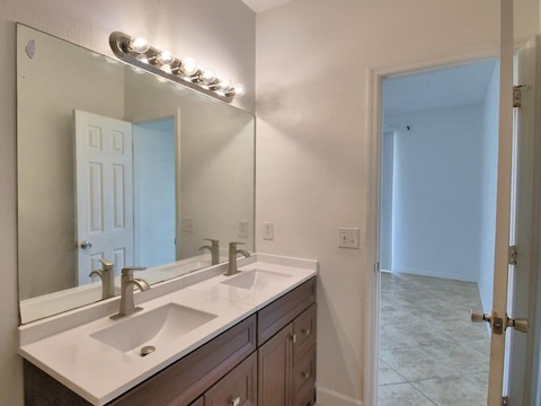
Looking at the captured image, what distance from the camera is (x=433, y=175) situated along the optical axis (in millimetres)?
4901

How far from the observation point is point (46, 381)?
891mm

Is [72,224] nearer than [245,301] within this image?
Yes

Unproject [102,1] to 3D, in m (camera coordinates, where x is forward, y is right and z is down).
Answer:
(1.20, -0.71, -0.84)

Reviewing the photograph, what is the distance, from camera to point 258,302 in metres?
1.42

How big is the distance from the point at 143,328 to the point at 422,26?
6.74 feet

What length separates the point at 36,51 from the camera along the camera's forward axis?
0.99 meters

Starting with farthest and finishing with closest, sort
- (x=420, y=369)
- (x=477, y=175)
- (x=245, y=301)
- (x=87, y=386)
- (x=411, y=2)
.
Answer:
(x=477, y=175) → (x=420, y=369) → (x=411, y=2) → (x=245, y=301) → (x=87, y=386)

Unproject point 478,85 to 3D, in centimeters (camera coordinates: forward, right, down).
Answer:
(377, 233, -135)

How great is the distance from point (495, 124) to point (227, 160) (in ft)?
8.97

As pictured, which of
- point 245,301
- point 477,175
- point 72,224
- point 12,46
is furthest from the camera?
point 477,175

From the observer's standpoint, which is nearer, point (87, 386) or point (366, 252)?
point (87, 386)

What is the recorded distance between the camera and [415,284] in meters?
4.65

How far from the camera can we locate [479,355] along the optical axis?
2746 mm

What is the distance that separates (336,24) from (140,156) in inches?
57.0

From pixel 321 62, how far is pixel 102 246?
167 cm

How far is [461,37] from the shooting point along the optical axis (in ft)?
5.46

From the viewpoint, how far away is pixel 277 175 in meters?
2.14

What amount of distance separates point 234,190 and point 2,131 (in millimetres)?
1347

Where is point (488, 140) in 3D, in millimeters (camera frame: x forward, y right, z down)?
(3668, 2366, -694)

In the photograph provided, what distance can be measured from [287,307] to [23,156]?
4.56 feet

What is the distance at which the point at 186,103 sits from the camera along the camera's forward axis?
1.72m

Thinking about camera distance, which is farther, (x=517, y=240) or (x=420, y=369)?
(x=420, y=369)
